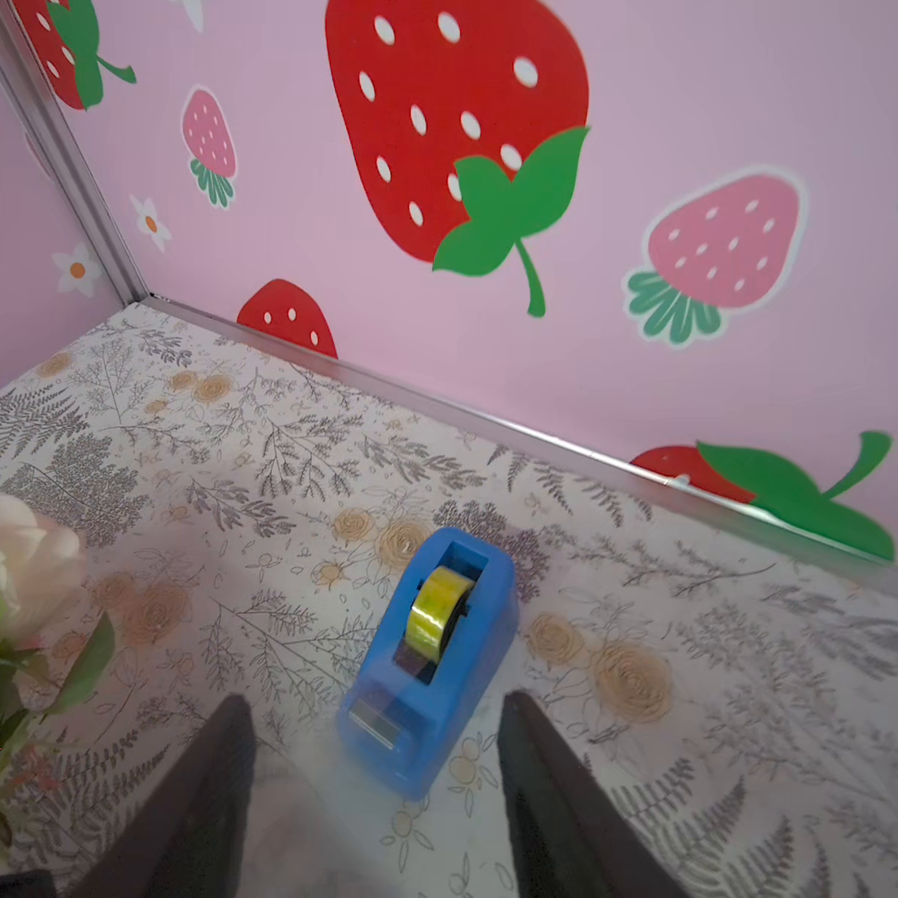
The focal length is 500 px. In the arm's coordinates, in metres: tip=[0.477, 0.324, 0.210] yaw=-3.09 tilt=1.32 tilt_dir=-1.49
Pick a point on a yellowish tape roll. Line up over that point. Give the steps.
Yellowish tape roll: pixel (436, 614)
Going straight down, the gripper lands: below the image
Gap right in the image ≈ 0.013 m
Gap up in the image ≈ 0.095 m
Image right, in the arm's axes = (cos(yaw), sin(yaw)) = (cos(-3.09), sin(-3.09)) = (-0.999, -0.052)
Image up, in the arm's axes = (-sin(yaw), cos(yaw)) = (0.052, -0.999)
Move = gap right · image right + gap up · image up = 0.013 · (-0.999, -0.052) + 0.095 · (0.052, -0.999) = (-0.008, -0.096) m
Target = tip + move = (0.477, 0.324) + (-0.008, -0.096) = (0.469, 0.228) m
Distance to move = √((-0.008)² + (-0.096)²) = 0.096 m
Already lined up (within 0.02 m)? 0.096 ≥ 0.02, so no
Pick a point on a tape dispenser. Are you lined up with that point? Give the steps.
Tape dispenser: pixel (477, 669)
Going straight down, the gripper lands: below the image
Gap right in the image ≈ 0.031 m
Gap up in the image ≈ 0.082 m
Image right, in the arm's axes = (cos(yaw), sin(yaw)) = (cos(-3.09), sin(-3.09)) = (-0.999, -0.052)
Image up, in the arm's axes = (-sin(yaw), cos(yaw)) = (0.052, -0.999)
Move = gap right · image right + gap up · image up = 0.031 · (-0.999, -0.052) + 0.082 · (0.052, -0.999) = (-0.027, -0.084) m
Target = tip + move = (0.477, 0.324) + (-0.027, -0.084) = (0.450, 0.240) m
Distance to move = √((-0.027)² + (-0.084)²) = 0.088 m
Lined up (within 0.02 m)? 0.088 ≥ 0.02, so no
